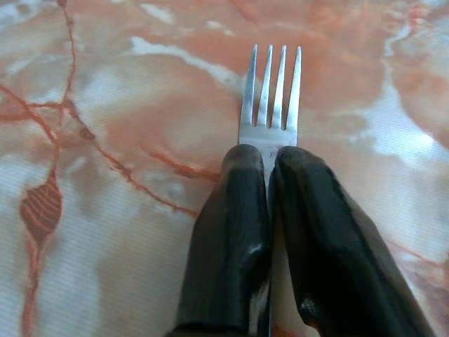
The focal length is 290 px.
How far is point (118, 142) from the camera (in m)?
0.115
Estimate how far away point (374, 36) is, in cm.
15.4
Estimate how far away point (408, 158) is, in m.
0.115
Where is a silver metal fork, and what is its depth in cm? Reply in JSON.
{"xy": [271, 133], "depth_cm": 12.8}
